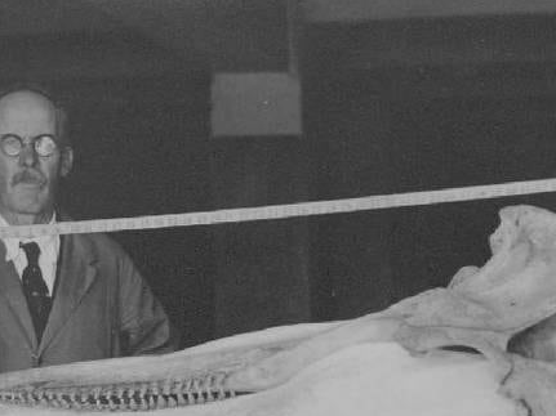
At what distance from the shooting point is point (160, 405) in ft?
6.70

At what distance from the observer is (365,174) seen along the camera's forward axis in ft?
8.14

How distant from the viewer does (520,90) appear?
2512 mm

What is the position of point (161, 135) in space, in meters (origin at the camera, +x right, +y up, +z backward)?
(-0.27, 0.17, -2.49)

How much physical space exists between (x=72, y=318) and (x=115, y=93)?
531mm

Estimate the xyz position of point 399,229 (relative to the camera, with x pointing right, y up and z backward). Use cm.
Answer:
(28, -5, -249)

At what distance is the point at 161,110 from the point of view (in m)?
2.49

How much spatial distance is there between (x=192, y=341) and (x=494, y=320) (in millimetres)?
786

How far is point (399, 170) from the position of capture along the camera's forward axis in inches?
98.0

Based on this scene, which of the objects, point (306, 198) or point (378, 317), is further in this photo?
point (306, 198)

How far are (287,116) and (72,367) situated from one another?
766 mm

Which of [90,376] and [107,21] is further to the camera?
[107,21]

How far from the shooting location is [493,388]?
1945 millimetres

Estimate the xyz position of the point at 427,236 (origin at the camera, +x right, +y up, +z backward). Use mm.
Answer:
(344, -65, -2479)

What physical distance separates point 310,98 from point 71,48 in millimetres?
568

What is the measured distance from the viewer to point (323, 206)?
97.2 inches

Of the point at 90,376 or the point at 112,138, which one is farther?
the point at 112,138

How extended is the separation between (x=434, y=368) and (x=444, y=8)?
0.95m

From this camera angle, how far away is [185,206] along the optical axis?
97.5 inches

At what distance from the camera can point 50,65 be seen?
8.14 ft

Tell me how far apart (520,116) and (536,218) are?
18.6 inches
